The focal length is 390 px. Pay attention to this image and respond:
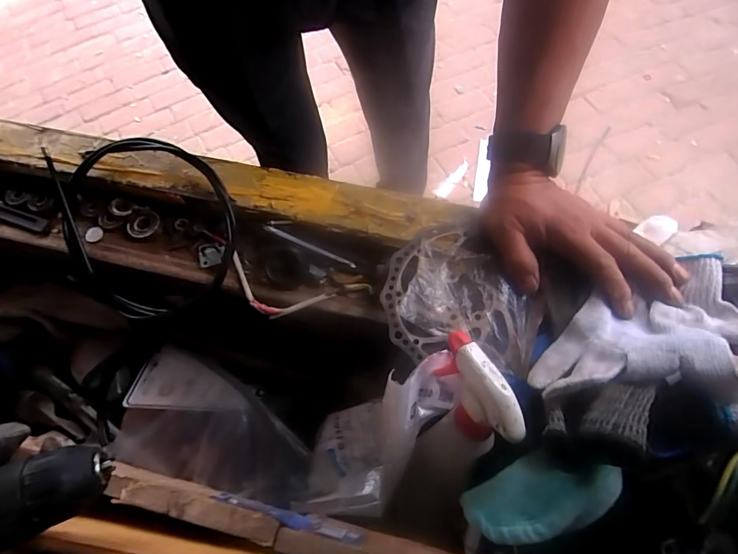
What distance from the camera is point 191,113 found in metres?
1.363

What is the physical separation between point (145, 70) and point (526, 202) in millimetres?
1718

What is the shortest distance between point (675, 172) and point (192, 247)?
141.1 centimetres

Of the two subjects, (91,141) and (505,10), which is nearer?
(505,10)

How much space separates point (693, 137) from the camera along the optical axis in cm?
117.2

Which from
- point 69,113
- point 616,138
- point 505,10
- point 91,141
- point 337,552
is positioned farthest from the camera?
point 69,113

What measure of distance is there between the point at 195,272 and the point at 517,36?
0.385 m

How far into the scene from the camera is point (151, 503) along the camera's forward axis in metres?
0.265

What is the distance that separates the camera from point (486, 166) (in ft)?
3.953

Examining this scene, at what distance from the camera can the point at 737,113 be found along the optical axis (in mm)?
1182

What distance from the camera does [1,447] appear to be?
272mm

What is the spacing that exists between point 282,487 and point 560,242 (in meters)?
0.395

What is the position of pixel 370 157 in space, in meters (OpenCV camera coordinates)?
(0.006, -0.369, 1.183)

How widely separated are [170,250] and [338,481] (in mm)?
315

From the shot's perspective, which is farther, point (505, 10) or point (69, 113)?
point (69, 113)

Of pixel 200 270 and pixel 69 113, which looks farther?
pixel 69 113

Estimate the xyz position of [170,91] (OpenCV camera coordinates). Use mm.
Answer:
(-724, -680, 1435)

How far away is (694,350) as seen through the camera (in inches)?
9.82

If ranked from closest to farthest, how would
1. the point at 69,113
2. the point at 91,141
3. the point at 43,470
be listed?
the point at 43,470 < the point at 91,141 < the point at 69,113

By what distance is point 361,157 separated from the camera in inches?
47.66

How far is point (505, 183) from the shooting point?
357mm

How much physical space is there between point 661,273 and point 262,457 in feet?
1.427

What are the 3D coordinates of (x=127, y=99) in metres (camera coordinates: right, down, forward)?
(-0.883, -0.653, 1.442)
